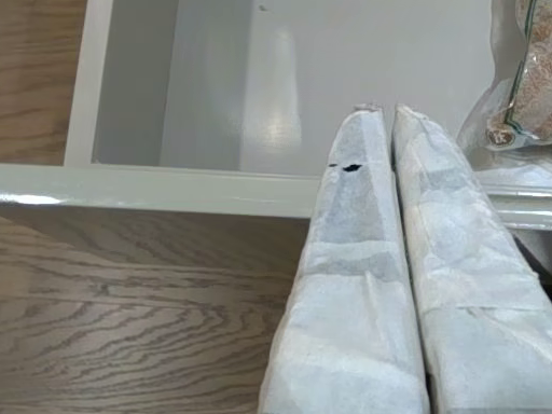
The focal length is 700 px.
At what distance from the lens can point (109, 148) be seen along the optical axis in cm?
47.2

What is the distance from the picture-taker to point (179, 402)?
91.8 centimetres

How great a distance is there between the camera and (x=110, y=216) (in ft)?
1.21

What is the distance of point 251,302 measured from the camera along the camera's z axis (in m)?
0.93

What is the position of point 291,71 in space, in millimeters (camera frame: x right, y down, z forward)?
(14, -116, 586)

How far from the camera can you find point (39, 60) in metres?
1.01

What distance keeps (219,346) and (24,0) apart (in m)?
0.58

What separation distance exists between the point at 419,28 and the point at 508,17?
0.07 meters

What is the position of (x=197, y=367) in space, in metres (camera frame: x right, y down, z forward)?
(-0.099, 0.204, 0.925)

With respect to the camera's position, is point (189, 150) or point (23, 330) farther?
point (23, 330)

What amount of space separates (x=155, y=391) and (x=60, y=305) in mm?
170

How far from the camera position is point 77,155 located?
441 mm

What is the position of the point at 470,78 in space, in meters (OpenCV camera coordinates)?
(0.163, -0.109, 0.566)

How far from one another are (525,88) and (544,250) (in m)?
0.19

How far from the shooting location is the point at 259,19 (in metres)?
0.59

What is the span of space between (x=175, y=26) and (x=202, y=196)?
30.9 centimetres

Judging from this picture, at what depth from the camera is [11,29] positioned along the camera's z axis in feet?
3.36

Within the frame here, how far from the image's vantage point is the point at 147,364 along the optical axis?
929 millimetres

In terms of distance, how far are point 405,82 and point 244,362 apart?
0.49 m
